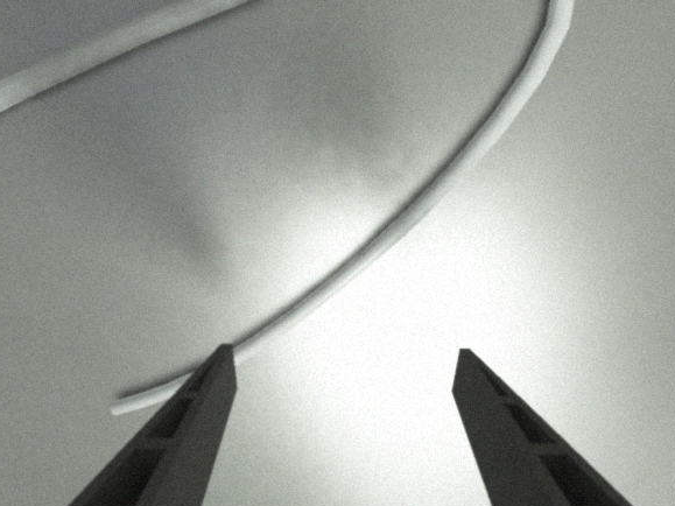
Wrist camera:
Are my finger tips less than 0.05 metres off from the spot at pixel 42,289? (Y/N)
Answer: N
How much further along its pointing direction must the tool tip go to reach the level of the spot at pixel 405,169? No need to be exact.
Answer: 3 centimetres
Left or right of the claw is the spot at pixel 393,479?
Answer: Right
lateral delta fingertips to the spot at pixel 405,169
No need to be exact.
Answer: Right 2 centimetres
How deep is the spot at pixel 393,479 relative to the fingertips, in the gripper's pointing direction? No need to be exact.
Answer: 3 centimetres
